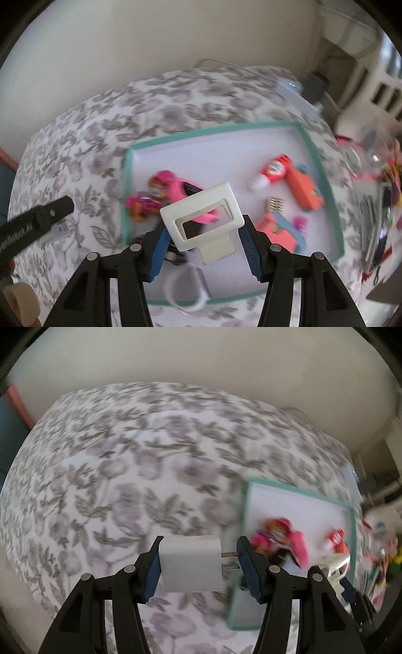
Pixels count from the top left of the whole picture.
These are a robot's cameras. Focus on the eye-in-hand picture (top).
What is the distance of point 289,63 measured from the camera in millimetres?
350

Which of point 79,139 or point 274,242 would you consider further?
point 79,139

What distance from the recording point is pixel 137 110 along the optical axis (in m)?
0.30

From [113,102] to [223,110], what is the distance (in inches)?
11.77

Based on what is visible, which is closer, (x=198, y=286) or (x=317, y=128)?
(x=198, y=286)

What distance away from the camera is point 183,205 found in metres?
0.10

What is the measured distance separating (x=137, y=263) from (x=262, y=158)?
0.709 ft

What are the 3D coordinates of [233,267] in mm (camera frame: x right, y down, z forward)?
(38, 114, 169)

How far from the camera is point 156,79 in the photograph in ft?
1.16

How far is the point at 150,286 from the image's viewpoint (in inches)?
6.47

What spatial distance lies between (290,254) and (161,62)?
509 millimetres

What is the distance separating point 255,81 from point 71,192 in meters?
0.50

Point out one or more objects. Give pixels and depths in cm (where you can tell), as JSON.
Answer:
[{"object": "white ring", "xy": [185, 286]}, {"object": "red-and-white tube", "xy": [273, 171], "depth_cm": 19.5}, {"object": "light", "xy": [293, 92], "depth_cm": 25.5}]

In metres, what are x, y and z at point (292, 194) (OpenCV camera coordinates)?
(0.130, 0.026, 0.199)

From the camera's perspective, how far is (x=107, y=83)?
0.38 metres

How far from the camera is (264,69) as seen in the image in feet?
1.12

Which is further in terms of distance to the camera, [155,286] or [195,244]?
[155,286]

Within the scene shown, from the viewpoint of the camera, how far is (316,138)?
0.24 m
